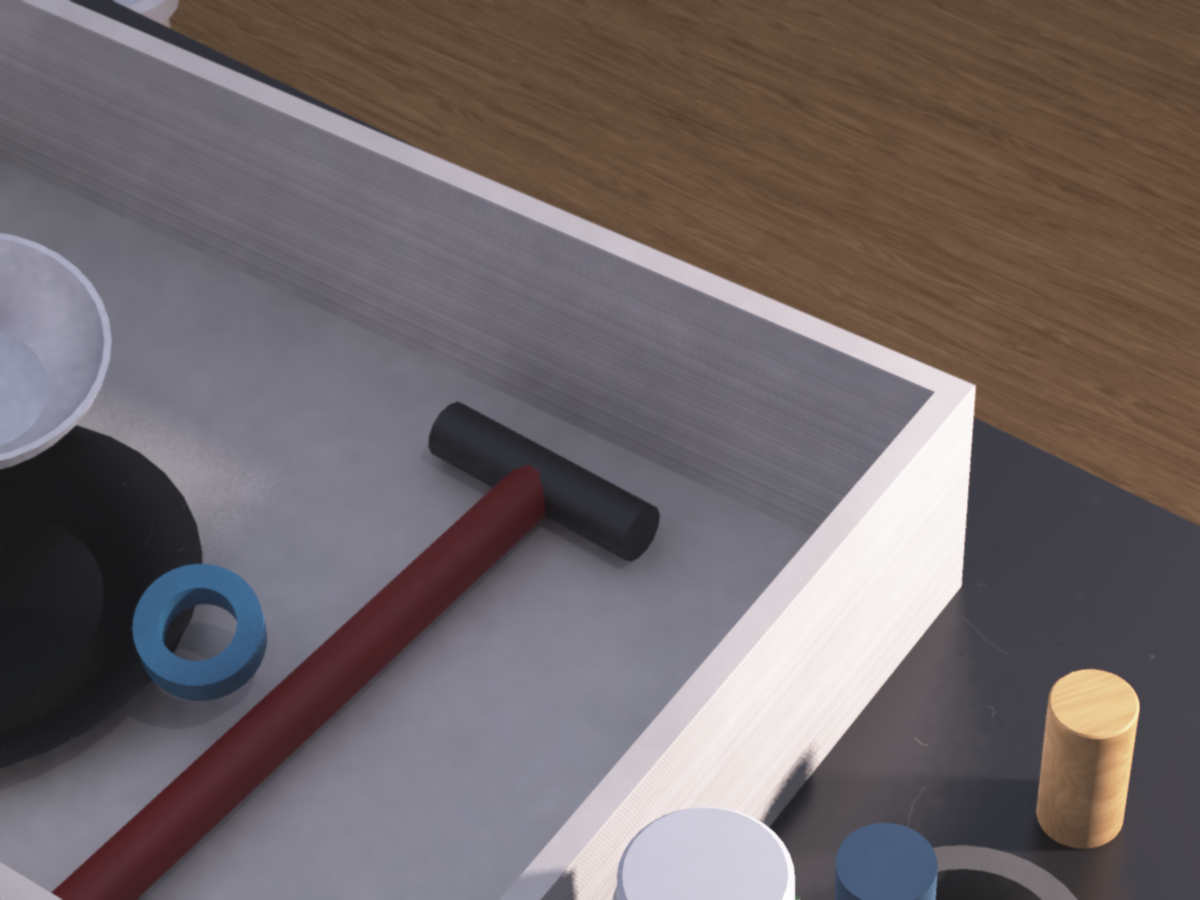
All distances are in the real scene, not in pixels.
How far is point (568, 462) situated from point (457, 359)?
0.102 meters

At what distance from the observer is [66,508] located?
126.5cm

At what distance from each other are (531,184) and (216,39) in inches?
16.88

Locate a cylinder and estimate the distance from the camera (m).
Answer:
[1086,758], 1.083 m

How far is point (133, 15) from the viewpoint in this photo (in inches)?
60.56

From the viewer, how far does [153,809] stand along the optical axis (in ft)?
3.679

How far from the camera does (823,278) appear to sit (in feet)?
8.989

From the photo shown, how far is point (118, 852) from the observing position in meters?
1.107

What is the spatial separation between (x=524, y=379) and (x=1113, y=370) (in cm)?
142.9

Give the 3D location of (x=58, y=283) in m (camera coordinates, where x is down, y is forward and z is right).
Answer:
(-0.071, 1.218, -0.232)

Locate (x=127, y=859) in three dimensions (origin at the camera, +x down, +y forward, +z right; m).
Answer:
(0.159, 1.106, -0.184)

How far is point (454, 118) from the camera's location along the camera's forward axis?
293.7 cm

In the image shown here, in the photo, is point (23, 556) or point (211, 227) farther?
point (211, 227)

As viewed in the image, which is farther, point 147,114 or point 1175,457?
point 1175,457

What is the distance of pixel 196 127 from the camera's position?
132.9cm

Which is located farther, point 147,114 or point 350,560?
point 147,114

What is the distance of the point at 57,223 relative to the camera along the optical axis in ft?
4.639

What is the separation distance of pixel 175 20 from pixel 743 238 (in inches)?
28.09
